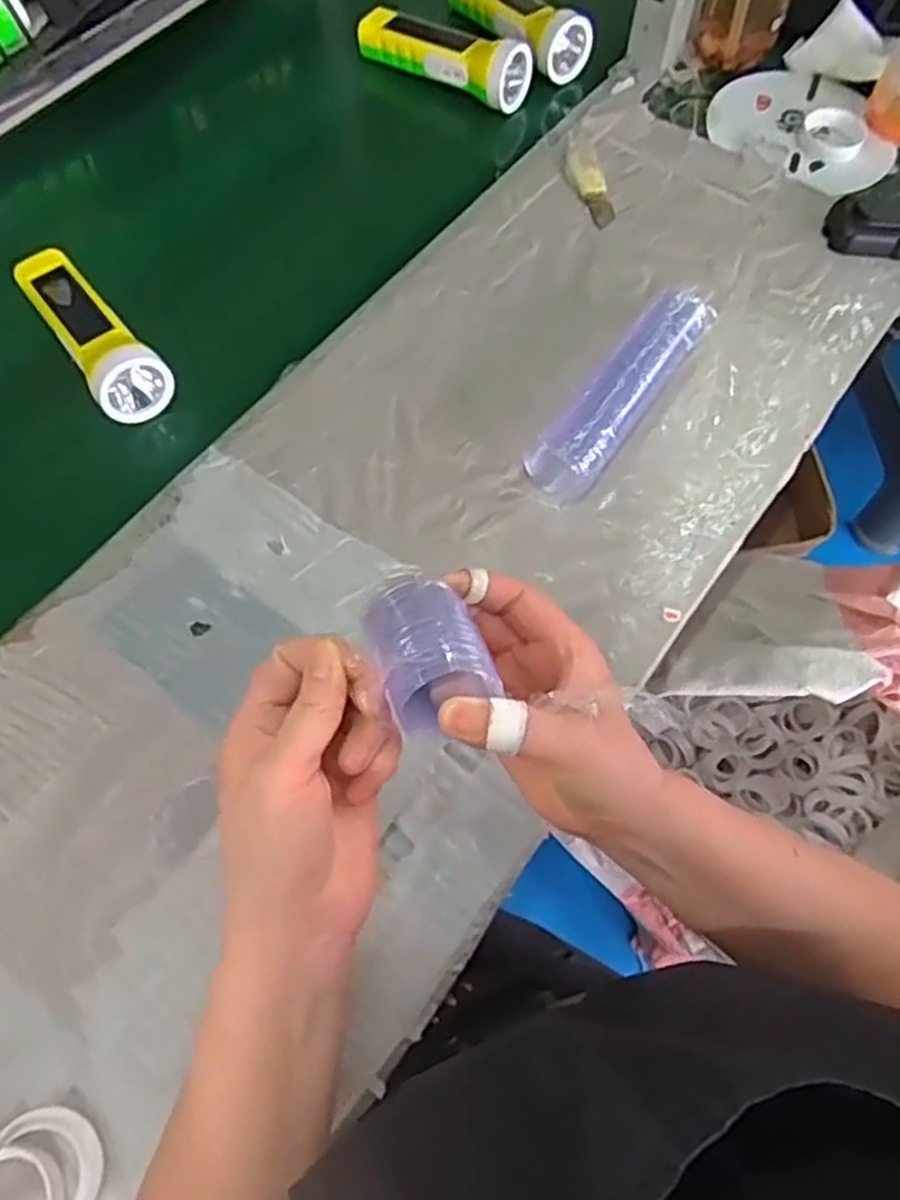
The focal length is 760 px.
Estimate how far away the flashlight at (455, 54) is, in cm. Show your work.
Opposite edges: (361, 18), (530, 86)
Physical size: about 15.8 cm
Apparent size = sqrt((530 - 361)^2 + (86 - 18)^2) = 182 px
Distance = focal length * physical size / apparent size = 760 * 15.8 / 182 = 66.0 cm
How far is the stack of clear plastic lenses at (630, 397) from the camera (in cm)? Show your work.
Opposite edges: (700, 297), (541, 491)
Physical size: about 17.8 cm
Apparent size = sqrt((700 - 541)^2 + (491 - 297)^2) = 251 px
Distance = focal length * physical size / apparent size = 760 * 17.8 / 251 = 53.9 cm
